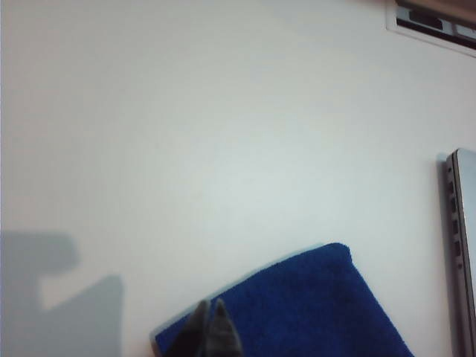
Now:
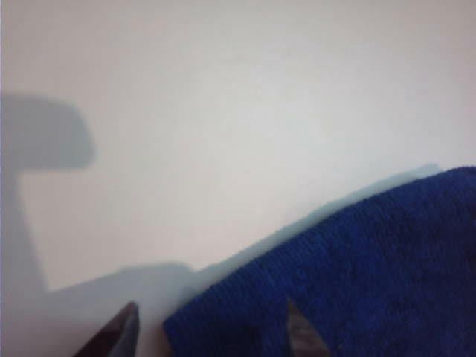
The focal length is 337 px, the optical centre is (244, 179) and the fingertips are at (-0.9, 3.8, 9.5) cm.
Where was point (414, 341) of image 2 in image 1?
[304, 349]
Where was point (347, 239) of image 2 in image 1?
[258, 287]
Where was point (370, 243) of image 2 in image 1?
[273, 290]
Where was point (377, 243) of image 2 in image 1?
[277, 290]
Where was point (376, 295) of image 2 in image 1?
[278, 320]
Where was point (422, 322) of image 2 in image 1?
[308, 337]
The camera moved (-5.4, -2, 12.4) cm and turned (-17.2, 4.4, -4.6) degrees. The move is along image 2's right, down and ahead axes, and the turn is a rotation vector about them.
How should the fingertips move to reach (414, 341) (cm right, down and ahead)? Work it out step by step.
In image 1: (304, 349)
Lens distortion: small
With the camera's turn undone = (304, 349) rotated by (17.2, -4.4, 4.6) degrees = (264, 238)
Parallax in x = 264 - 414 = -150 px
Pixels from centre = 264 - 244 = 20 px
Depth = (focal length * move right - pixels from centre * move ahead) / parallax = (337 * (-5.4) - 20 * 12.4) / (-150) = (-1819.8 - 248) / (-150) = -2067.8 / (-150) = 13.8 cm
Right of the camera = (x - centre x) * depth / focal length = (414 - 244) * 13.8 / 337 = 7.0 cm
Down from the camera = (y - centre y) * depth / focal length = (341 - 179) * 13.8 / 337 = 6.6 cm
Offset = (right, down, depth) - fingertips = (7.0, 6.6, 13.8) - (-0.9, 3.8, 9.5) = (7.9, 2.8, 4.3) cm
Is that point where the fingertips would close? no
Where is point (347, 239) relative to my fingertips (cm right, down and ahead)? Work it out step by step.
In image 1: (258, 287)
Lens distortion: small
With the camera's turn undone = (258, 287) rotated by (17.2, -4.4, 4.6) degrees = (228, 182)
Parallax in x = 228 - 347 = -119 px
Pixels from centre = 228 - 244 = -16 px
Depth = (focal length * move right - pixels from centre * move ahead) / parallax = (337 * (-5.4) - (-16) * 12.4) / (-119) = (-1819.8 - (-198.4)) / (-119) = -1621.4 / (-119) = 13.6 cm
Right of the camera = (x - centre x) * depth / focal length = (347 - 244) * 13.6 / 337 = 4.2 cm
Down from the camera = (y - centre y) * depth / focal length = (239 - 179) * 13.6 / 337 = 2.4 cm
Offset = (right, down, depth) - fingertips = (4.2, 2.4, 13.6) - (-0.9, 3.8, 9.5) = (5.1, -1.4, 4.1) cm
Is that point where the fingertips would close? no
